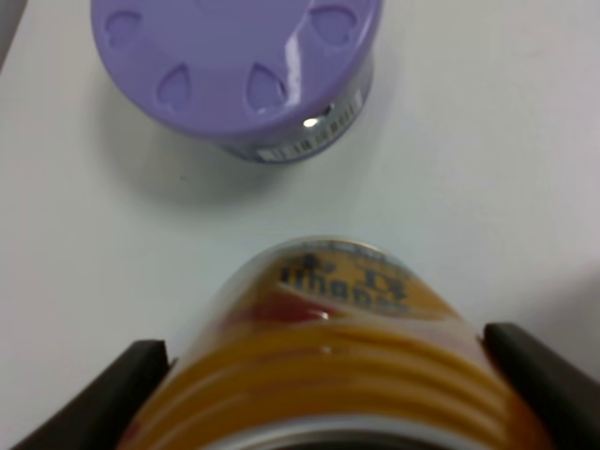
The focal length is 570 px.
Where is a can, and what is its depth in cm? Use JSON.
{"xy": [265, 79], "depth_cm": 13.1}
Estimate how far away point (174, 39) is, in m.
0.135
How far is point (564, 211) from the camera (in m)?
0.163
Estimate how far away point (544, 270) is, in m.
0.161
